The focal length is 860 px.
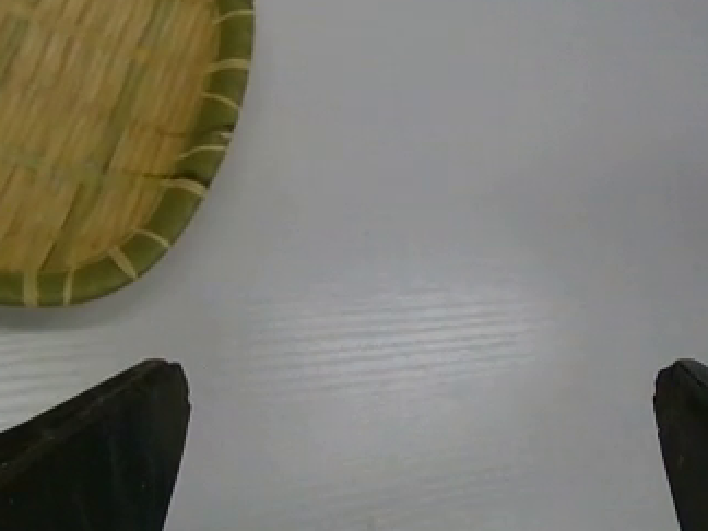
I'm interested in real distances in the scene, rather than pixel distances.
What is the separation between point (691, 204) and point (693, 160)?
0.025m

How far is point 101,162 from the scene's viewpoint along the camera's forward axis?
31.3 cm

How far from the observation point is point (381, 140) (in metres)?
0.369

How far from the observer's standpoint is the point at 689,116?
0.434 meters

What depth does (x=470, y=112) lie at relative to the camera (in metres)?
0.388

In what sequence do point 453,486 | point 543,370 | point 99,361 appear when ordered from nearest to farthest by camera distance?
point 99,361 < point 453,486 < point 543,370

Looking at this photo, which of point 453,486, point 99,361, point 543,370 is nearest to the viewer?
point 99,361

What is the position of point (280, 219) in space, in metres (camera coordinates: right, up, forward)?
(-0.028, 0.018, 0.346)

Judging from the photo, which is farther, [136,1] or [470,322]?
[470,322]

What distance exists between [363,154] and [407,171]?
21 millimetres

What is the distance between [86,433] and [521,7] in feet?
1.153

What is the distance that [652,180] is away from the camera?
41.6 centimetres

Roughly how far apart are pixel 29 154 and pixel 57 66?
36mm

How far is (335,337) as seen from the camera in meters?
0.343

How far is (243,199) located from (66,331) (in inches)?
3.21

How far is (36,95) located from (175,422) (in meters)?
0.205

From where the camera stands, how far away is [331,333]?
0.342 metres

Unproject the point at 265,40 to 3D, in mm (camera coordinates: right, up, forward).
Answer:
(-36, 93, 361)

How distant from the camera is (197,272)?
331 millimetres

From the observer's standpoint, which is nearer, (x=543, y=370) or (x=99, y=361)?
(x=99, y=361)

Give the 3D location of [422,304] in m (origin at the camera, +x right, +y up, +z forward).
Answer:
(0.029, -0.016, 0.359)

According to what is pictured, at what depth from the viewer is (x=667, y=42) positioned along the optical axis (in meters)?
0.441

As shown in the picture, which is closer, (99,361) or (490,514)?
(99,361)
